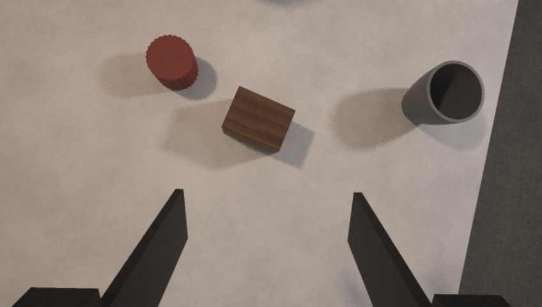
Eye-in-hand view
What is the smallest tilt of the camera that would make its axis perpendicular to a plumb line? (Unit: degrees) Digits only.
82
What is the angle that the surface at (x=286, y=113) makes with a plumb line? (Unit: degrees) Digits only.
90
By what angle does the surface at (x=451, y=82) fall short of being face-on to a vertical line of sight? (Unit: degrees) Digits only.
81
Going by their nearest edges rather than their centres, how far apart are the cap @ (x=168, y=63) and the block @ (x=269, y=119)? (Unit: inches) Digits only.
1.8
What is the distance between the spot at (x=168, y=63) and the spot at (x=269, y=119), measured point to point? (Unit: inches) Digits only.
4.0
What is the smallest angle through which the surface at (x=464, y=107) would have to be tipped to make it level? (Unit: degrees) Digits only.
84
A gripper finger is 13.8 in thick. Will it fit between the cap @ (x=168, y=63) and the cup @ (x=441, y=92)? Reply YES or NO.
NO
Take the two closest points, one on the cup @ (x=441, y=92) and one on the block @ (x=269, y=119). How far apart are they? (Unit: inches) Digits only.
4.5
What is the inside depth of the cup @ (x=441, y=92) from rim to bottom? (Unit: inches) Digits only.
2.0
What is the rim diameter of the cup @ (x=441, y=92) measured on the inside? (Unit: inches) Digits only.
2.0
